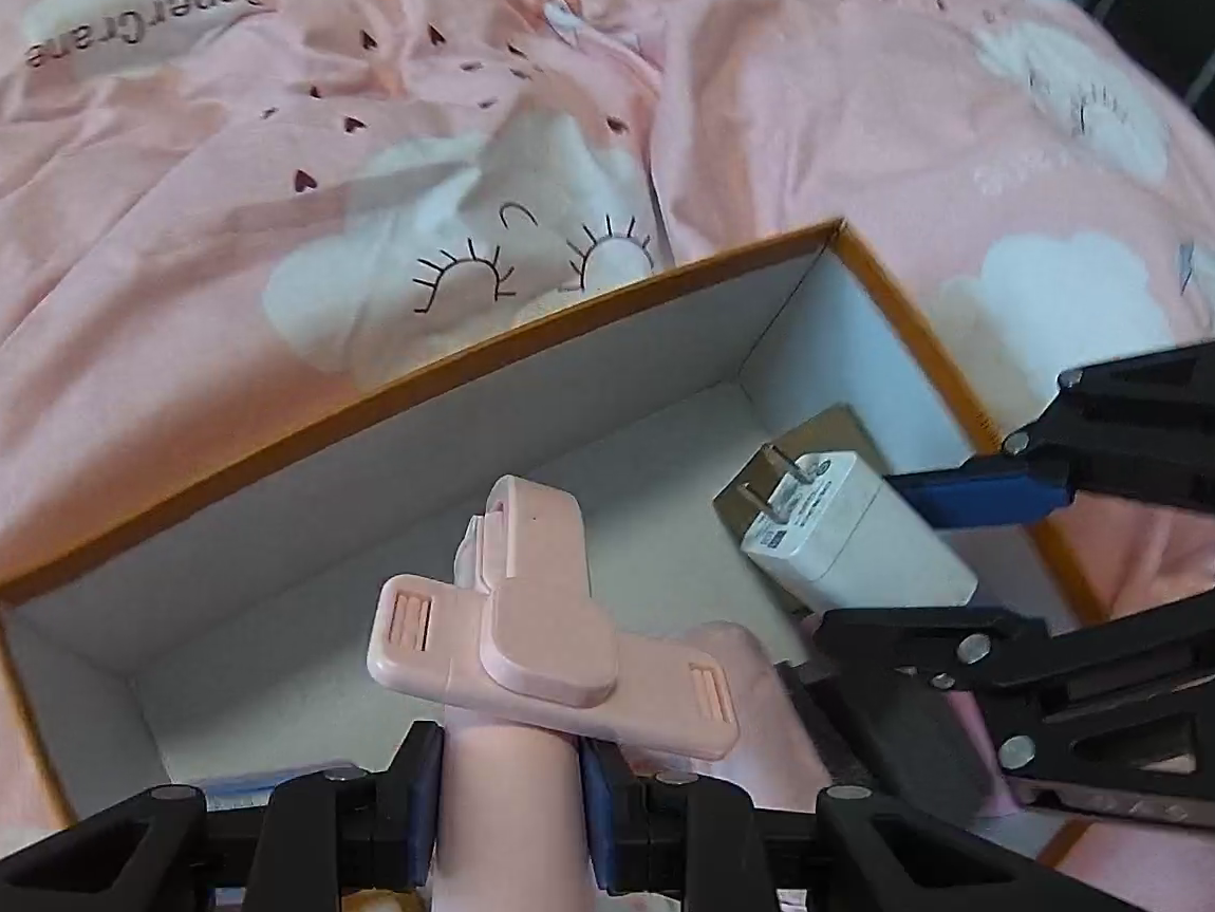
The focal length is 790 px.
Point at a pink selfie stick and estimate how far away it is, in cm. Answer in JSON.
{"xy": [531, 667], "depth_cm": 12.8}
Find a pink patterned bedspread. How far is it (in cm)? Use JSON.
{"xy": [91, 175], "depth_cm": 35.1}
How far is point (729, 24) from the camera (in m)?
0.39
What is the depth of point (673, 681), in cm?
13.8
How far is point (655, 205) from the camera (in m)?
0.38
